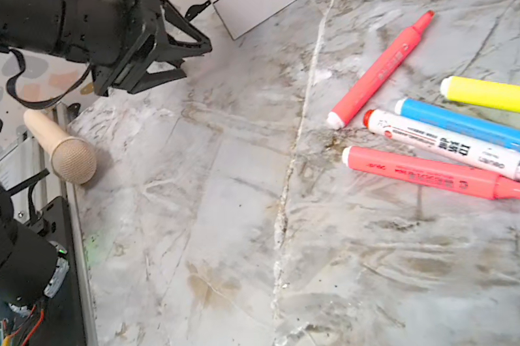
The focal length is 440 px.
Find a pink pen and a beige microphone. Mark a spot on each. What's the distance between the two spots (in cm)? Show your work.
Pink pen: pixel (406, 42), depth ≈ 35.0 cm
Beige microphone: pixel (71, 156), depth ≈ 48.1 cm
Offset in the image plane ≈ 31.8 cm
Depth offset = 48.1 − 35.0 = 13.1 cm
Total distance = √(offset in the image plane² + depth offset²) = √(31.8² + 13.1²) = 34.4 cm
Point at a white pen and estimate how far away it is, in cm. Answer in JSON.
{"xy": [467, 150], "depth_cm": 26.8}
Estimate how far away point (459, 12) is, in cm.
35.2
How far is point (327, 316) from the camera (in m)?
0.272
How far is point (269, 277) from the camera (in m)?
0.308
